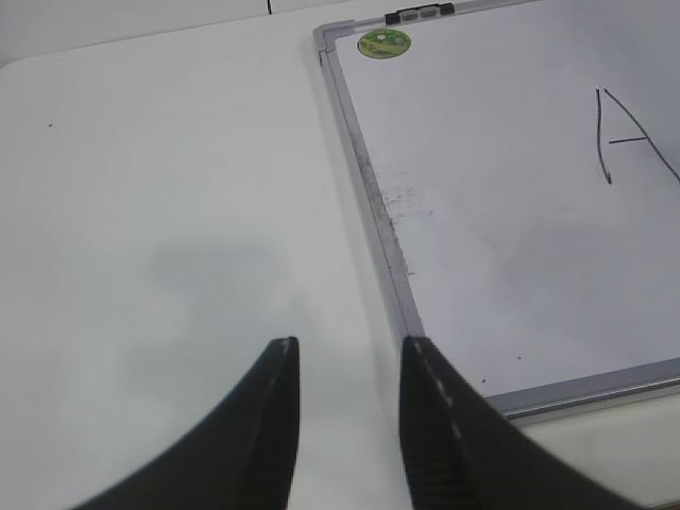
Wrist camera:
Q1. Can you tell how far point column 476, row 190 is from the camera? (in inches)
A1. I'd say 15.9 in.

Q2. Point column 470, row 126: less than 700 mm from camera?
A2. yes

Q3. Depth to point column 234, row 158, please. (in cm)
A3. It's about 46.0 cm away.

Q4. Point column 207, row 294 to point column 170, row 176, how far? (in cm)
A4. Roughly 13.5 cm in a straight line.

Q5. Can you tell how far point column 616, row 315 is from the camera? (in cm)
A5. Maybe 32.6 cm.

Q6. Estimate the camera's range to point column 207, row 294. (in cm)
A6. 37.1 cm or so.

